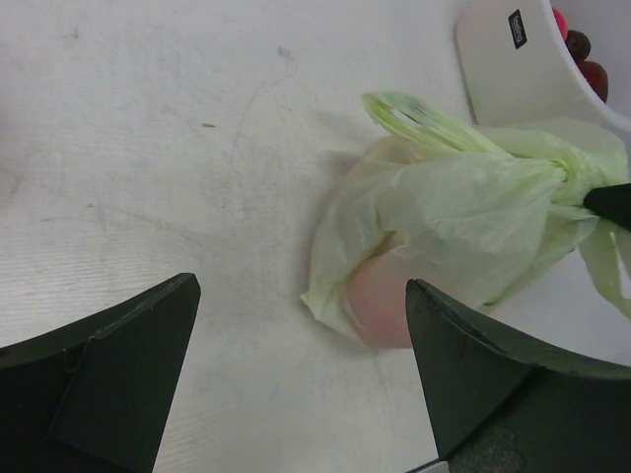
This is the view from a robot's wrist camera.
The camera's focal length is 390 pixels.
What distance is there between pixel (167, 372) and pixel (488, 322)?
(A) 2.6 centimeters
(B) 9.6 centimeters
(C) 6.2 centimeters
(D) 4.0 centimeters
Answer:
B
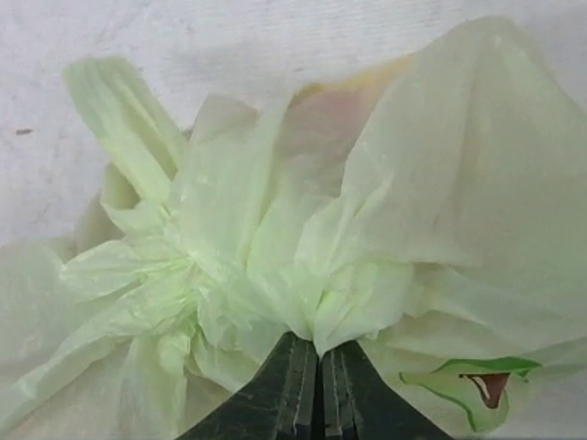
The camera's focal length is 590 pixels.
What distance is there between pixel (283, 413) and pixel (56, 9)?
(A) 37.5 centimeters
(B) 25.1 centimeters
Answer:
A
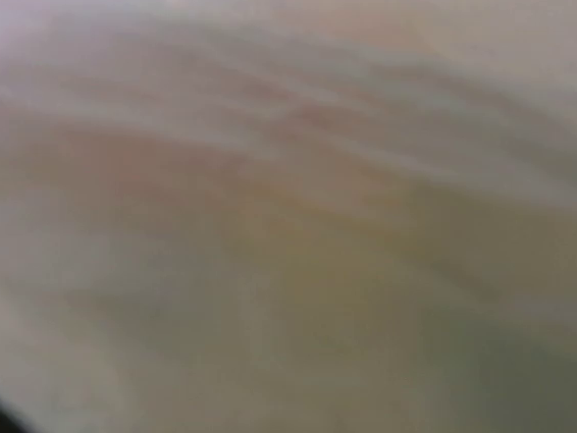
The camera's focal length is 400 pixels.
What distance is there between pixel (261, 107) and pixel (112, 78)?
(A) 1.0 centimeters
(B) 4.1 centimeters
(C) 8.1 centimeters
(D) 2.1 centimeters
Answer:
C
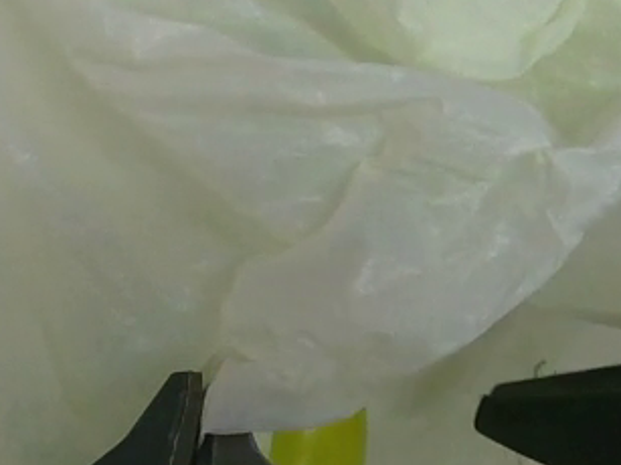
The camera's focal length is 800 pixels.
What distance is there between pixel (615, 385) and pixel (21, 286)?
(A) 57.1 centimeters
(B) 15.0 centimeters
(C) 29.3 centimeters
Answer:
B
